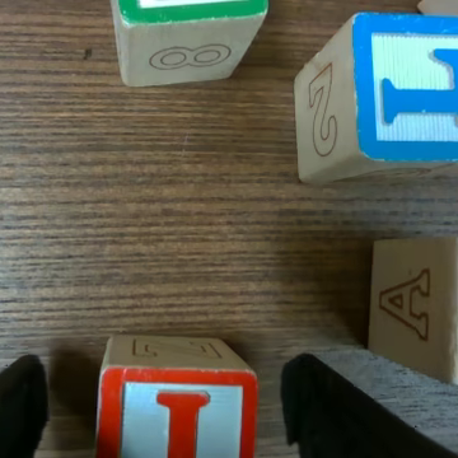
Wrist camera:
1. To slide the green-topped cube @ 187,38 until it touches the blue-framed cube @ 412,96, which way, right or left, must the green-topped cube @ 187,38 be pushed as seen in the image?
right
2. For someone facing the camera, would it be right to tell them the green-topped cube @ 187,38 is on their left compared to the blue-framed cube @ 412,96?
no
